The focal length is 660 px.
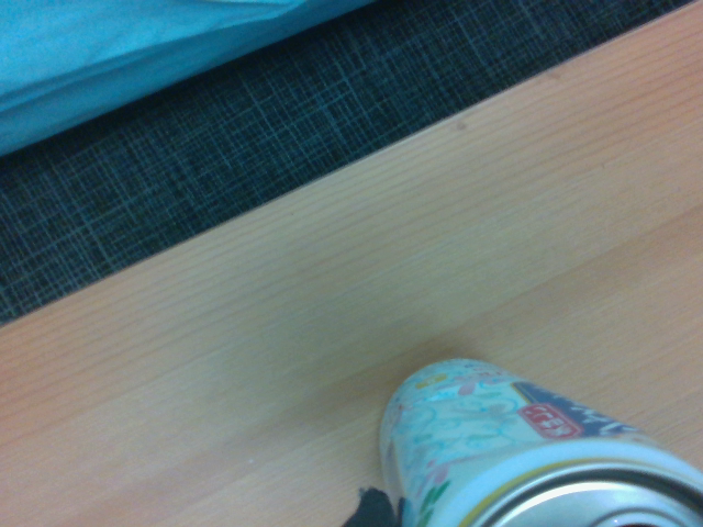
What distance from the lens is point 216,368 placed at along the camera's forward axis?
206 mm

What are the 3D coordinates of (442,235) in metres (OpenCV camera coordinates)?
(0.028, -0.007, 0.208)

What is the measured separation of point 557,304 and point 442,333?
0.126 feet

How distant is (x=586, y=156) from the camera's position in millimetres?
211

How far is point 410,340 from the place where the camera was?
0.209 m

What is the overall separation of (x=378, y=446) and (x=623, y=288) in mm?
94

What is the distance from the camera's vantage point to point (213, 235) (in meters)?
0.198

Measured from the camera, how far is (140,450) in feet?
0.676

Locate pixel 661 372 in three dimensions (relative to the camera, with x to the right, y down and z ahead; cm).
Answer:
(10.2, 3.8, 22.2)

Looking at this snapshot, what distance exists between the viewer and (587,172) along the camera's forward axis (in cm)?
21.2

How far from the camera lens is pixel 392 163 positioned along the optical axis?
0.675 ft

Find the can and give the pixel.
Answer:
(516, 450)

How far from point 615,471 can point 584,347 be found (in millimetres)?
117

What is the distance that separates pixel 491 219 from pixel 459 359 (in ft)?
0.149

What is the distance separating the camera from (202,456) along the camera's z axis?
20.9 centimetres
